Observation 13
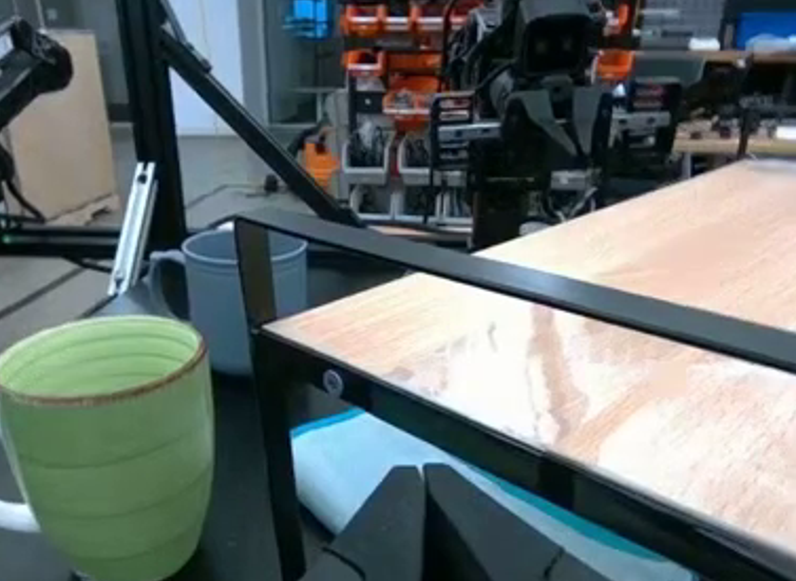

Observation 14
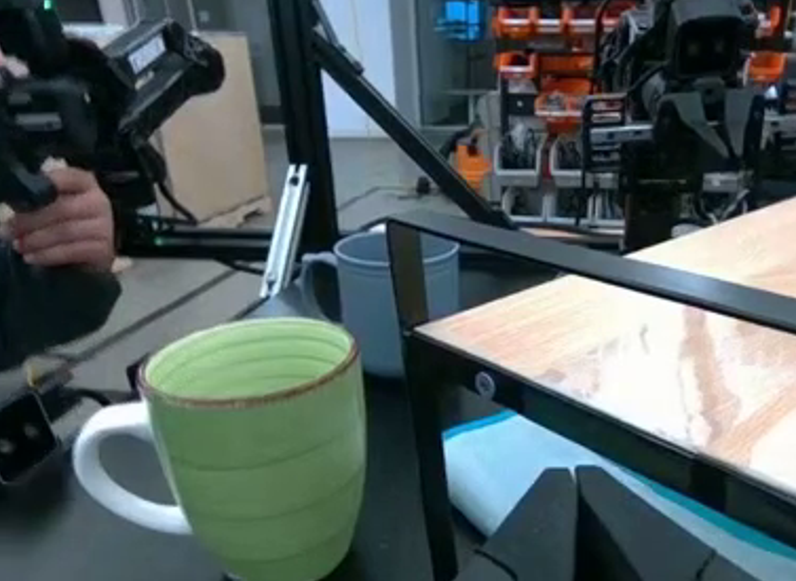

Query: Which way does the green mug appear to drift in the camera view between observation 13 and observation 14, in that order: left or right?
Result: Right
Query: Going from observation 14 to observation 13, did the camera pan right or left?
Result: Right
